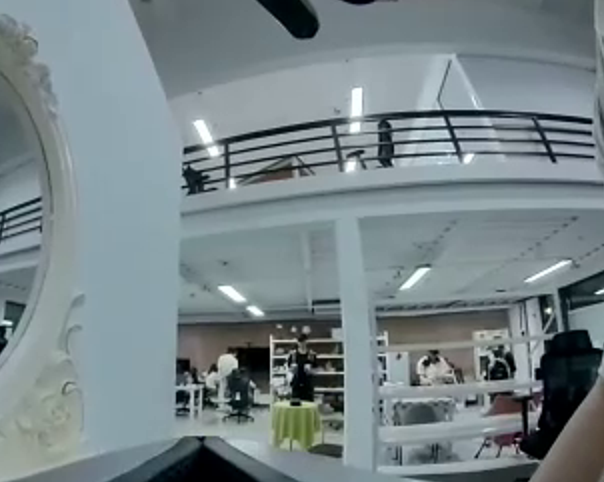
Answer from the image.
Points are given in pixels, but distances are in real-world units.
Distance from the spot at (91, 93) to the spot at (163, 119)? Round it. About 59 centimeters
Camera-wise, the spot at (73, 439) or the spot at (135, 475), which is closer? The spot at (135, 475)
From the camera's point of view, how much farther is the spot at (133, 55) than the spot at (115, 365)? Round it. About 33 centimeters
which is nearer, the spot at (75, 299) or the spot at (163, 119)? The spot at (75, 299)
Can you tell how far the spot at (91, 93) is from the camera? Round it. About 59 centimeters
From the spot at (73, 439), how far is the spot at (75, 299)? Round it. About 27 centimeters
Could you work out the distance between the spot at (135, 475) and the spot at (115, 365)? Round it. About 67 centimeters
